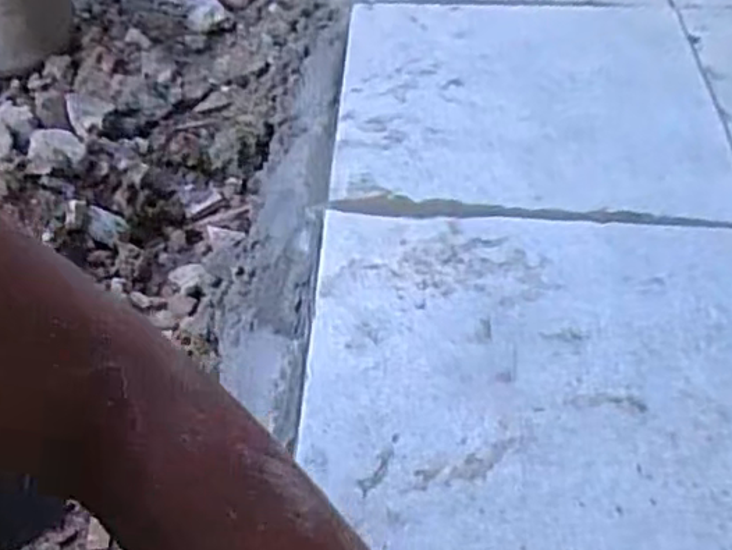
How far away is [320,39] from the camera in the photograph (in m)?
1.04

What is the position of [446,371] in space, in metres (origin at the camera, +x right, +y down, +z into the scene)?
(0.062, 0.077, 0.631)

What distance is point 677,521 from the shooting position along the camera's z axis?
0.55m

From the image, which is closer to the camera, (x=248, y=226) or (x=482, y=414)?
(x=482, y=414)

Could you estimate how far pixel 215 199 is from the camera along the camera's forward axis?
875mm

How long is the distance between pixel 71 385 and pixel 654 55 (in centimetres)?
87.3

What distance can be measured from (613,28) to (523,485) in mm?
677

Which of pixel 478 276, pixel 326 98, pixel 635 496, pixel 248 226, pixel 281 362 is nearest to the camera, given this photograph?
pixel 635 496

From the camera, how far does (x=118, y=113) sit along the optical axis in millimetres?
917

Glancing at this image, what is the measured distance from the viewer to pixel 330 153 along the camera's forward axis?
838mm

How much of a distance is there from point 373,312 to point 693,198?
1.114 ft

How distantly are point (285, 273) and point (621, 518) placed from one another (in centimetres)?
34.0

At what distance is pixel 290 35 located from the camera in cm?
109.2

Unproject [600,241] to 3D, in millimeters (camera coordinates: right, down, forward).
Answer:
(211, -29, 748)

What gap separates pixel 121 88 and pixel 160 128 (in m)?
0.07

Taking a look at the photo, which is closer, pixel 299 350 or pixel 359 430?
pixel 359 430

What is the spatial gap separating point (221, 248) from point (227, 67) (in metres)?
0.36

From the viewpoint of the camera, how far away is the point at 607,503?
0.56 metres

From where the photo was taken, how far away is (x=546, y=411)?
24.10 inches

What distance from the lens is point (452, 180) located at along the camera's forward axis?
81.3cm

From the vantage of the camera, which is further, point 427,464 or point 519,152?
point 519,152

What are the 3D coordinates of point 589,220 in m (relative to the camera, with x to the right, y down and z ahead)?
(0.206, -0.049, 0.767)

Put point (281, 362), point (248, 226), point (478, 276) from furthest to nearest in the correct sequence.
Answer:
point (248, 226), point (478, 276), point (281, 362)
